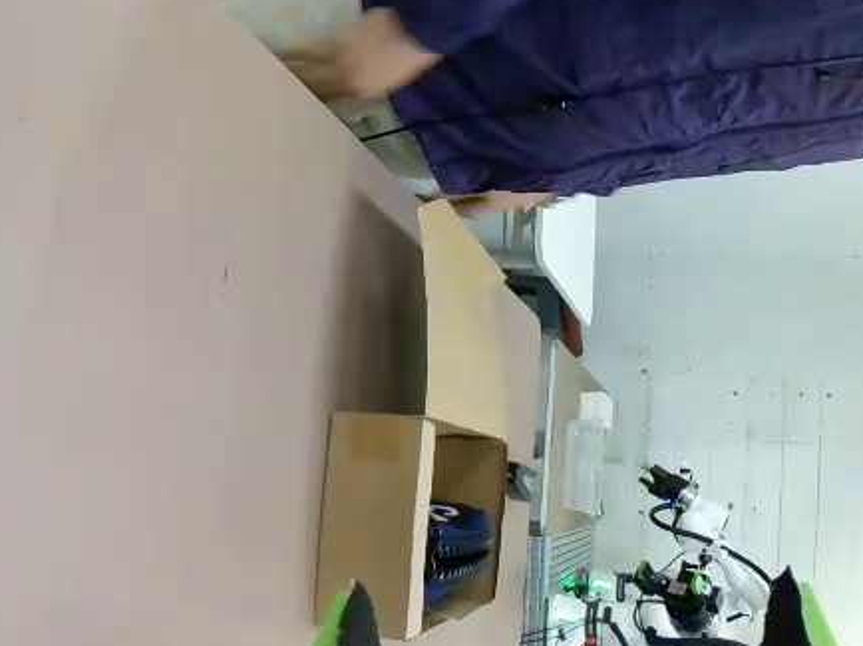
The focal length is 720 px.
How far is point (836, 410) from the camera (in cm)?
324.7
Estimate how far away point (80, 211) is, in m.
0.316
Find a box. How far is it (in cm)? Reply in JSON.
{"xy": [392, 482], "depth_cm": 56.4}
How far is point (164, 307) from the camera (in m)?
0.387
